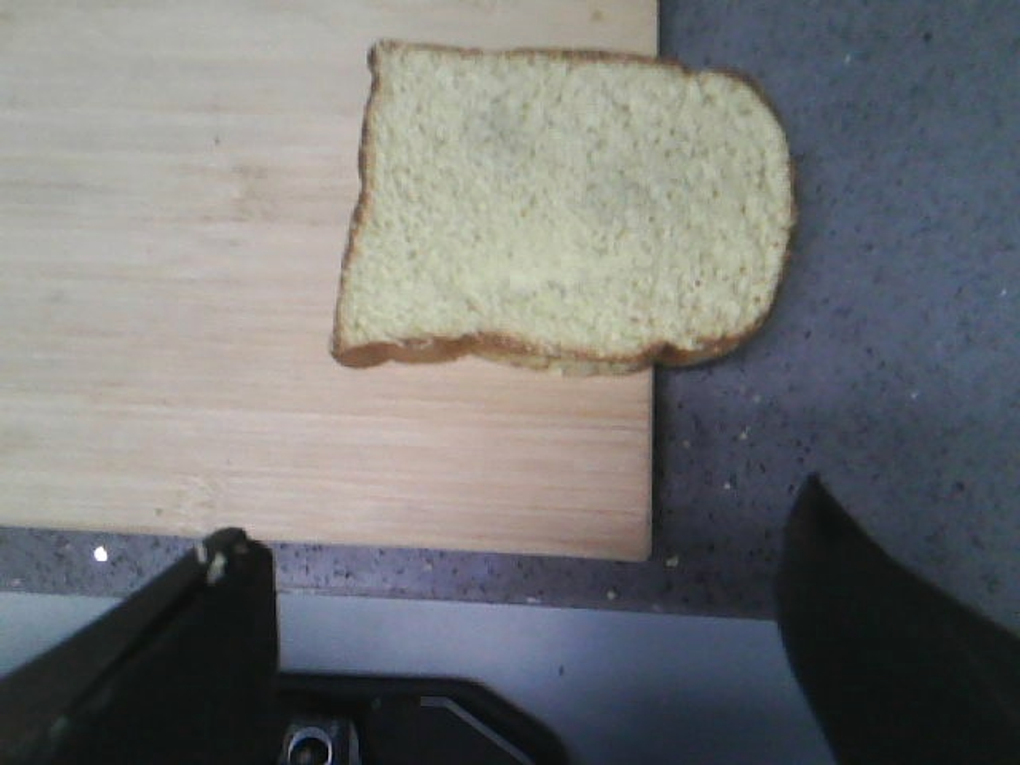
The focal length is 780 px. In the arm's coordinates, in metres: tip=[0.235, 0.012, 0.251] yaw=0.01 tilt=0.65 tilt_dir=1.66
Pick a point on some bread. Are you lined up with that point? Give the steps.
Bread: at (571, 211)
Where the gripper would land if lowered vertically: (553, 587)
Gap right in the image ≈ 0.011 m
Gap up in the image ≈ 0.115 m
Image right, in the arm's axes = (cos(yaw), sin(yaw)) = (cos(0.01), sin(0.01)) = (1.000, 0.010)
Image up, in the arm's axes = (-sin(yaw), cos(yaw)) = (-0.010, 1.000)
Move = gap right × image right + gap up × image up = 0.011 × (1.000, 0.010) + 0.115 × (-0.010, 1.000) = (0.010, 0.115) m
Goal = tip + move = (0.235, 0.012) + (0.010, 0.115) = (0.245, 0.127) m
Length of the move = √(0.010² + 0.115²) = 0.115 m
Lined up (within 0.02 m)? 0.115 ≥ 0.02, so no
